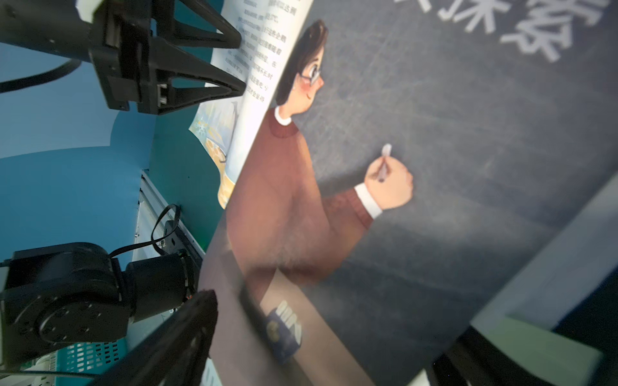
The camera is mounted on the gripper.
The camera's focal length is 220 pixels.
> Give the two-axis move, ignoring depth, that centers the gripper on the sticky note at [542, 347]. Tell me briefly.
Slide 92 mm to the right and 4 mm down.
